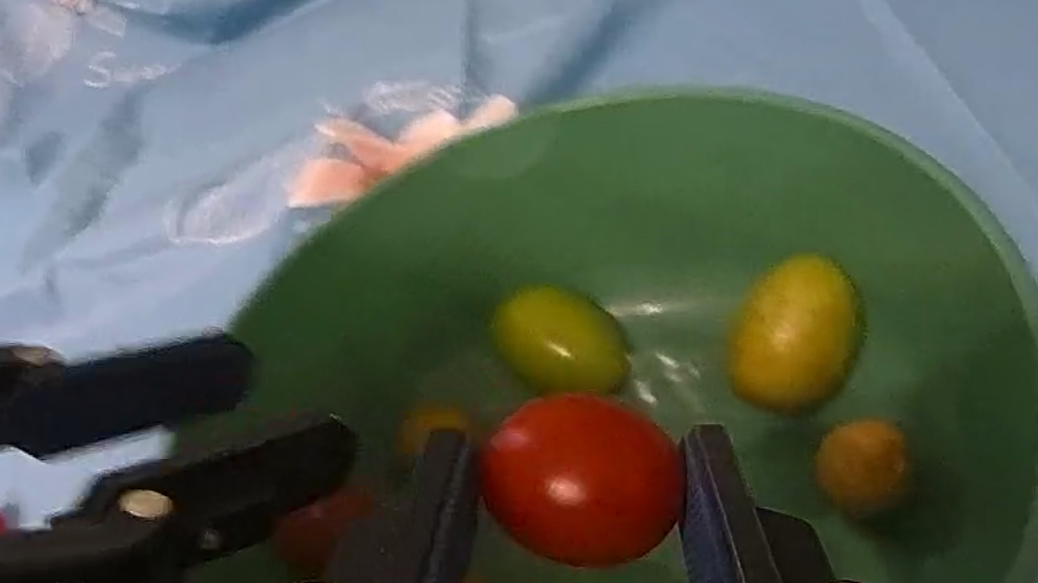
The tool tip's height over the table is 0.094 m.
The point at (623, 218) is 0.038 m above the table.
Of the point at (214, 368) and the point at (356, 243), the point at (214, 368) is higher.
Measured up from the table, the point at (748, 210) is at 0.042 m.
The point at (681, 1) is 0.000 m above the table.
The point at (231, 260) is 0.000 m above the table.
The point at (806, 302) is 0.035 m above the table.
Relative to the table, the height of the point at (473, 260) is 0.038 m.
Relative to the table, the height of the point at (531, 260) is 0.031 m.
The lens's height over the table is 0.207 m.
